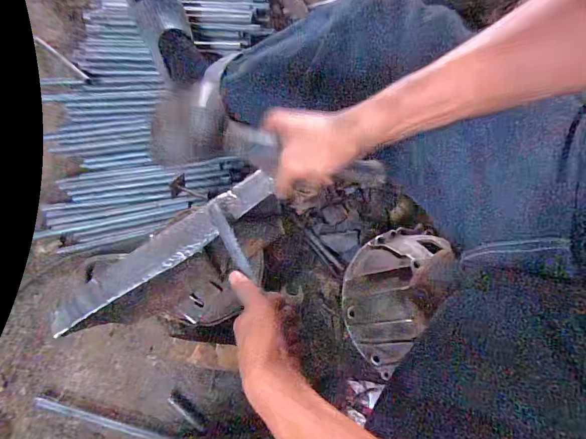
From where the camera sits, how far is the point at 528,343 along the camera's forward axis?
1.002 feet

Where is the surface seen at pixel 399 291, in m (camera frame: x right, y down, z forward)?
(0.189, 0.129, 0.654)

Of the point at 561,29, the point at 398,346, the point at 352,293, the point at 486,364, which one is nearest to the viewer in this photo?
the point at 561,29

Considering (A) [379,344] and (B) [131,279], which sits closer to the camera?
(B) [131,279]

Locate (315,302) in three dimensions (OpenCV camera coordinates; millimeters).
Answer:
(48, 175, 775)

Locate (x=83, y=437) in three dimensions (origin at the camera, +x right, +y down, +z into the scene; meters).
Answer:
(-0.369, 0.385, 0.647)

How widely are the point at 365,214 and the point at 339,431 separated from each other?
60.0 centimetres

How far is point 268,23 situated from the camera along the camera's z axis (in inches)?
36.52

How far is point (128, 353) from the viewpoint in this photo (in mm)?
719

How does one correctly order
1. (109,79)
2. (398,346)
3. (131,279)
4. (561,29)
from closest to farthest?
(561,29), (131,279), (398,346), (109,79)

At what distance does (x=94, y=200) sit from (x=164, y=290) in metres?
0.367

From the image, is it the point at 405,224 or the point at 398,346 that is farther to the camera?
the point at 405,224

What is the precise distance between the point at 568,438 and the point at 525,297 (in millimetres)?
107

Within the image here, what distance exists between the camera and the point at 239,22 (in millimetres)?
861

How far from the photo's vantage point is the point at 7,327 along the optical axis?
2.359ft

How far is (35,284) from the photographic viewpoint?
74.7cm

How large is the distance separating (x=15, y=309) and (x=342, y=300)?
65.5 centimetres

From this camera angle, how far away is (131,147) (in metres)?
0.821

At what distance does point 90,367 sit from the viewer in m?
0.701

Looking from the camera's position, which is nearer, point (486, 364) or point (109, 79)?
point (486, 364)

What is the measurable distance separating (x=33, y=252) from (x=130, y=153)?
285 mm

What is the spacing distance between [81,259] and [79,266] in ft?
0.048

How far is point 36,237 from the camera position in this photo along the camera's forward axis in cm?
76.7
